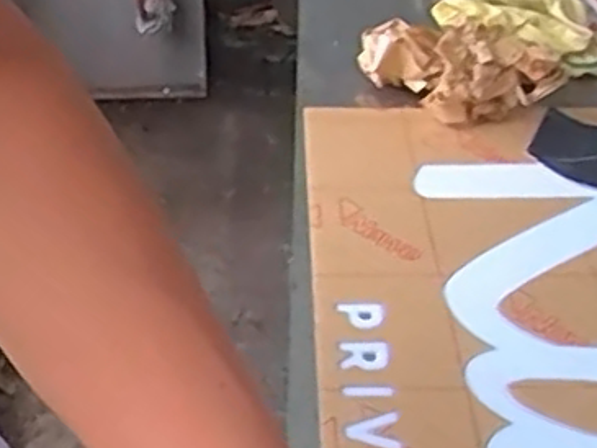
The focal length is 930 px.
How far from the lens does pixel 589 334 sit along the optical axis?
56.0 centimetres

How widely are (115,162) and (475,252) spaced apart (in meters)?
0.365

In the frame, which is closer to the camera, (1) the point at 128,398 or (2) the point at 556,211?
(1) the point at 128,398

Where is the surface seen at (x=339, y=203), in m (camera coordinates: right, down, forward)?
(0.029, -0.015, 0.665)

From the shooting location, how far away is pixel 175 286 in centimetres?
30.3

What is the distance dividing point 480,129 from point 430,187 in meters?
0.093

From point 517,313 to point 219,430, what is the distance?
332 mm

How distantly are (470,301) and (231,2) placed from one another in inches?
84.91

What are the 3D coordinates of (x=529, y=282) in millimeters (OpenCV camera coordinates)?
(147, 37, 594)

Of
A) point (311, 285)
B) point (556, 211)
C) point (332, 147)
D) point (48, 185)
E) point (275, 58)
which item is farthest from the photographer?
point (275, 58)

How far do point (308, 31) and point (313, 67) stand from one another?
0.180 feet

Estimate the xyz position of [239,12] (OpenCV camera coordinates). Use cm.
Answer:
(-16.3, -58.8, 256.7)

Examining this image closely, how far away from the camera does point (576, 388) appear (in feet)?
1.712

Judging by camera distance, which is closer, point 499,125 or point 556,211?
point 556,211

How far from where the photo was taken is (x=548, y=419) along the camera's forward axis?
503 mm

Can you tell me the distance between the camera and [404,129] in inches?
29.96

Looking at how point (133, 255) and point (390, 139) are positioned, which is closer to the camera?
point (133, 255)

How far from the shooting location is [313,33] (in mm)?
896

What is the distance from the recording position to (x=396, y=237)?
0.635m

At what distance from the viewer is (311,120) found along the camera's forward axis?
0.778 m

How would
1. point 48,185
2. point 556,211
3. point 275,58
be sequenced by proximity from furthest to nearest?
point 275,58 > point 556,211 > point 48,185

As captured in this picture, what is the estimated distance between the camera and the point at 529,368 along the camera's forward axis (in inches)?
21.05

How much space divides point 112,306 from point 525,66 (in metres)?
0.500
